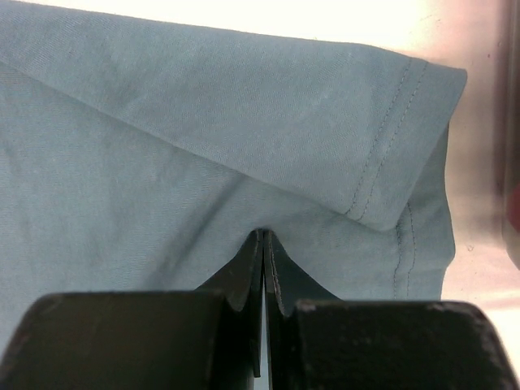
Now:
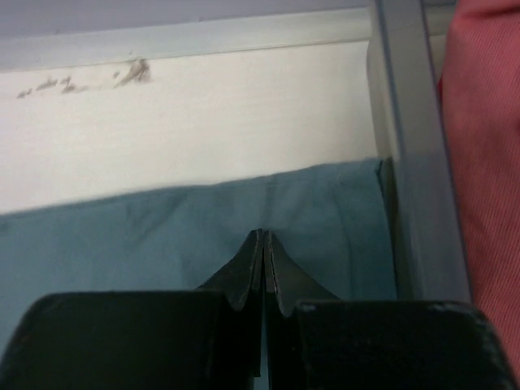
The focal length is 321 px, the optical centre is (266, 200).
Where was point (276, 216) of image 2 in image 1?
moved
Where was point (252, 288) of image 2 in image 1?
on the gripper
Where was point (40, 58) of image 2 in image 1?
out of view
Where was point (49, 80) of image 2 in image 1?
out of view
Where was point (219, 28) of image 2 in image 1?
out of view
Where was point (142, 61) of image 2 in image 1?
out of view
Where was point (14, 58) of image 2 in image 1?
out of view
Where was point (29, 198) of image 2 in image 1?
out of view
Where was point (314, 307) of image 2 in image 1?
on the gripper
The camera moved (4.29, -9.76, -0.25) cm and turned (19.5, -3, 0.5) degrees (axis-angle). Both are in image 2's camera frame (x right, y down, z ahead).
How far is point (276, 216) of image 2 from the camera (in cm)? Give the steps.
Match in image 1: it moved, so can't triangulate
Depth ≈ 15.6 cm
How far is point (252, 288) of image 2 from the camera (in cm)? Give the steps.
Match in image 1: it moves with the camera, so can't triangulate
Depth ≈ 8.3 cm
